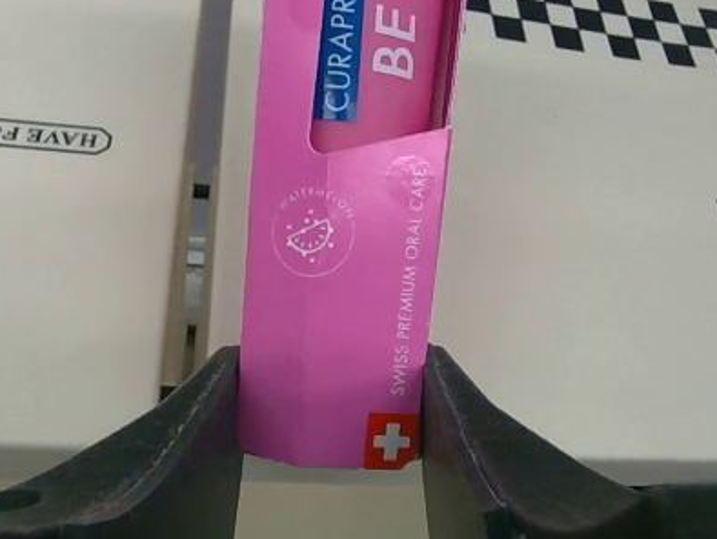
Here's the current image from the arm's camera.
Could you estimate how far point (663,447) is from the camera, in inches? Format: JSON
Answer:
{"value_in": 7.4}
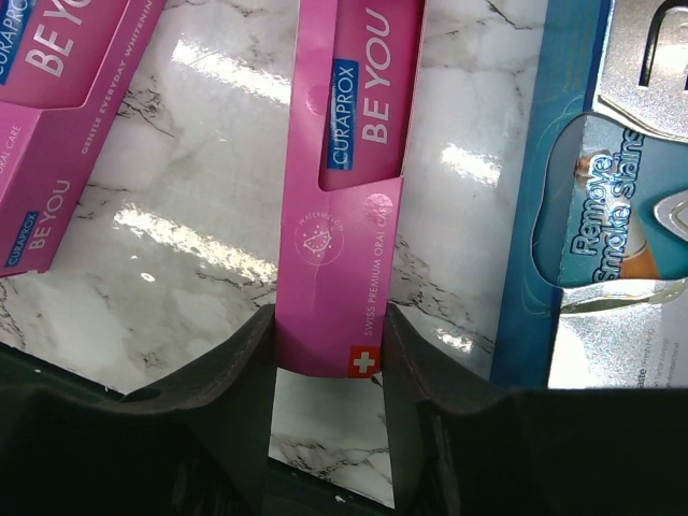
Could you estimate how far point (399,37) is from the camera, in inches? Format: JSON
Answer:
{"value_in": 4.8}
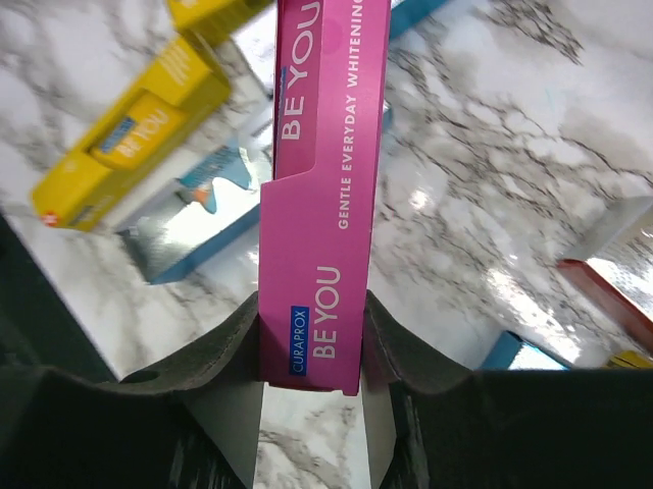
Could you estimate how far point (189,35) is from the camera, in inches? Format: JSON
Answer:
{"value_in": 10.4}
